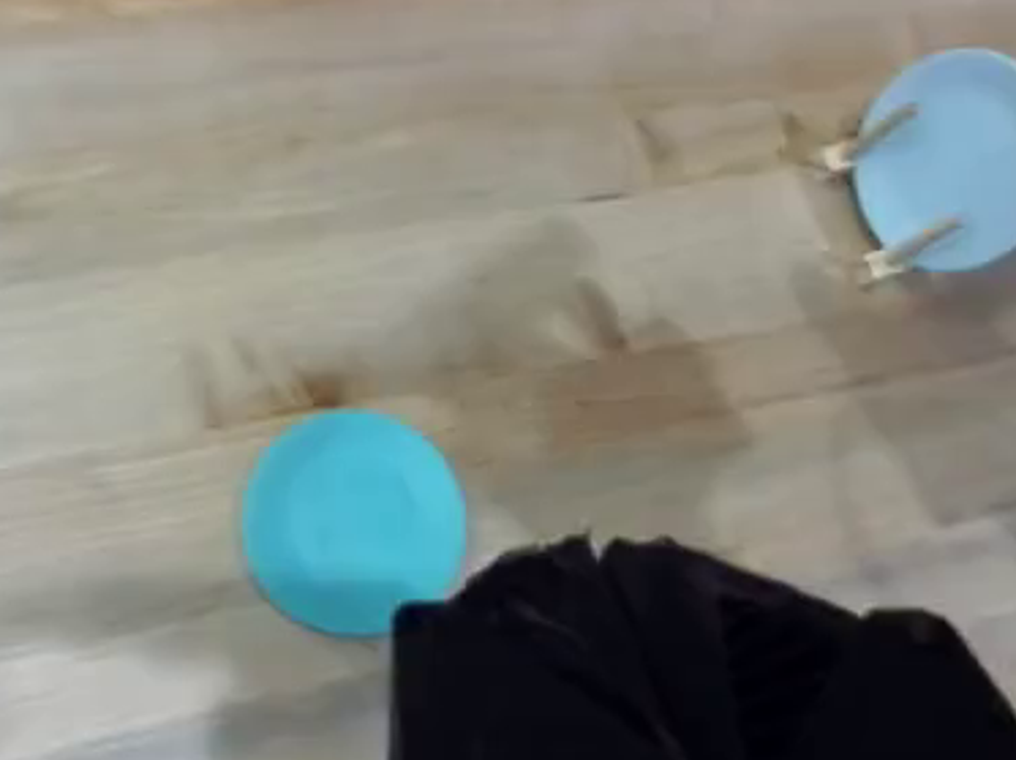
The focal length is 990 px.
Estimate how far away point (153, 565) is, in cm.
48.9
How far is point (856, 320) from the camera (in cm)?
58.5
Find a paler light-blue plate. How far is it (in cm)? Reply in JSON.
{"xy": [962, 156], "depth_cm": 52.8}
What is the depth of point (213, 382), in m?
0.508
